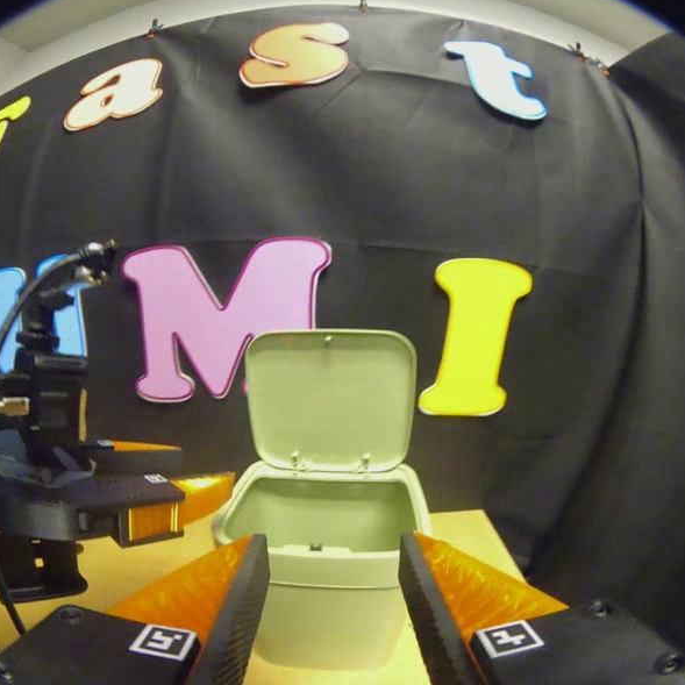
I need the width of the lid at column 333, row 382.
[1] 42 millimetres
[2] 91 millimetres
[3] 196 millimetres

3

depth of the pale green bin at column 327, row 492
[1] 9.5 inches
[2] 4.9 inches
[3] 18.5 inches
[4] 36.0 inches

3

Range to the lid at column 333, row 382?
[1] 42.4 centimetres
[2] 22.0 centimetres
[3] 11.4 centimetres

1

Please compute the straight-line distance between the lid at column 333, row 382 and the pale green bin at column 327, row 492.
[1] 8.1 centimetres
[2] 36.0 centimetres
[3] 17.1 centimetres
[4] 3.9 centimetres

3

